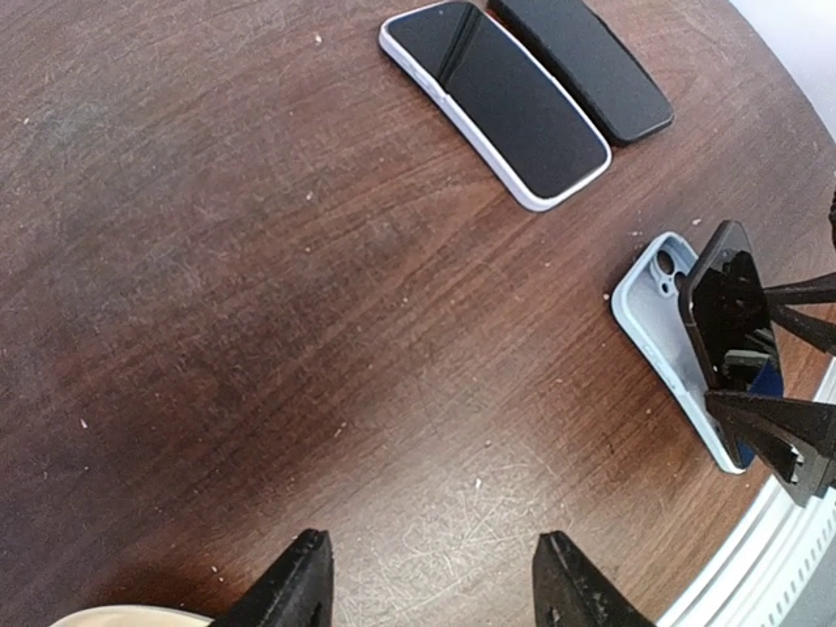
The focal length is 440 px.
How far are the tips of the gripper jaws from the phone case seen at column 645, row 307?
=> About 197 millimetres straight-line.
